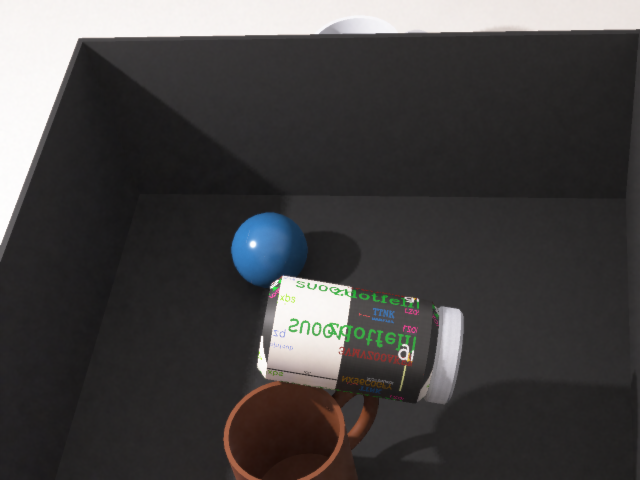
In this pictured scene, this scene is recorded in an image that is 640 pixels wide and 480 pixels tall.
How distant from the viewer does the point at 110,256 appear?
95.3 centimetres

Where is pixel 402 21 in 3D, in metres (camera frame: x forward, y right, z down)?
(1.114, 0.075, -0.198)

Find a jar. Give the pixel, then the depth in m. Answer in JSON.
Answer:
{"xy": [360, 341], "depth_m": 0.727}

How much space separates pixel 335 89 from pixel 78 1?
1.348 ft

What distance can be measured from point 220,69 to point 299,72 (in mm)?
58

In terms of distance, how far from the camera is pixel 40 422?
0.829 m

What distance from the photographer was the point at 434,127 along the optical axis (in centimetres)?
91.1

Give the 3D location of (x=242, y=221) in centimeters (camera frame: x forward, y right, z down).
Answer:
(98.3, -6.2, -1.5)

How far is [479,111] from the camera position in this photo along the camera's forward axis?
0.892 meters

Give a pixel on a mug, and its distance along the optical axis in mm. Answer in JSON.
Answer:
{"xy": [294, 434], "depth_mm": 816}

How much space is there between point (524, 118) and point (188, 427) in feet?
1.075

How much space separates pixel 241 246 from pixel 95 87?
16.2cm

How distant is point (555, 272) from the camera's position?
0.908 m

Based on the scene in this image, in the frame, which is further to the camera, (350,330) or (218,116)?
(218,116)

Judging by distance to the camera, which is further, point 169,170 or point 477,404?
point 169,170

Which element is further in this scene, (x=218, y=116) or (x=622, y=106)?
(x=218, y=116)

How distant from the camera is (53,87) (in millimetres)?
1122

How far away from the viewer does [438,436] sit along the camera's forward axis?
2.738 ft

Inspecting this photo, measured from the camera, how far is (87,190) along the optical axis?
0.905 metres
